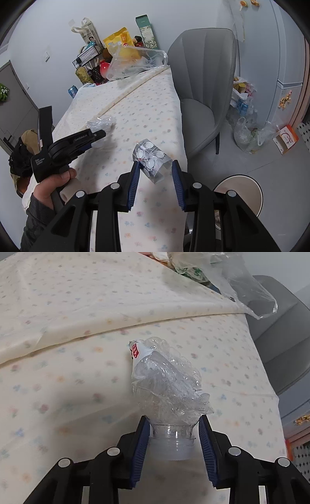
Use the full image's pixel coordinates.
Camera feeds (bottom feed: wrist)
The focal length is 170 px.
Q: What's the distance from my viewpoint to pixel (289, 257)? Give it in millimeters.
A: 508 mm.
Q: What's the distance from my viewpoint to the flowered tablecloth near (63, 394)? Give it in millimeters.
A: 123 mm.
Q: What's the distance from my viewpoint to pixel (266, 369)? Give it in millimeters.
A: 510 mm.
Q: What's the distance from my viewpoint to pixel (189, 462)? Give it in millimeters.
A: 124 mm.
